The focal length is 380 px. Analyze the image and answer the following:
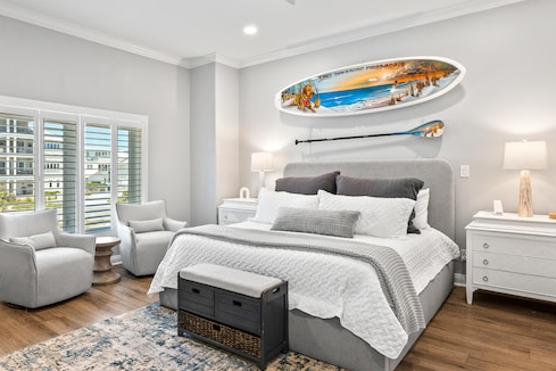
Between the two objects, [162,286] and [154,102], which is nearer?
[162,286]

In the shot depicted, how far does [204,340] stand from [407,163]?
8.88 feet

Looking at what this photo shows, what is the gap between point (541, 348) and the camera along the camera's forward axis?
8.40ft

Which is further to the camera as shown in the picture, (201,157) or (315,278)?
(201,157)

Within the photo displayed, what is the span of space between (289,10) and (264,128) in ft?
5.78

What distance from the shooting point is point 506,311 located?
3.23 meters

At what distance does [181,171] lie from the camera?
5466mm

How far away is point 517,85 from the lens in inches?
140

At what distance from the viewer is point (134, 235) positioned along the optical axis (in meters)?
4.21

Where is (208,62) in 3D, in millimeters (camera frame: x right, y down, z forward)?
(-975, -1727, 5297)

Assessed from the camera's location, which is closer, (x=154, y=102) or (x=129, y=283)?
(x=129, y=283)

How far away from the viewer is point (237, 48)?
5.00 metres

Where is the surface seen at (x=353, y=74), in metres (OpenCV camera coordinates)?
(0.87, -1.29, 4.43)

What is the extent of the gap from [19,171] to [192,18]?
239 cm

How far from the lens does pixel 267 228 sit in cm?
356

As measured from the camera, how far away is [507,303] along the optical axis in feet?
11.2

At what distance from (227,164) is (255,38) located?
176cm

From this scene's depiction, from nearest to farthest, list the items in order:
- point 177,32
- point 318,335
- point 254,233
1. point 318,335
2. point 254,233
3. point 177,32

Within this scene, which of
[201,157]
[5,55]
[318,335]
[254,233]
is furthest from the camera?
[201,157]

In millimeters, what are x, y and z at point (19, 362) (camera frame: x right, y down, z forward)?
(-1604, 1098, 2306)

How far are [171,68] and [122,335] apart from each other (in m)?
3.79

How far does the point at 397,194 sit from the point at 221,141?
107 inches

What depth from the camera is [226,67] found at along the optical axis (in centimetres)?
543
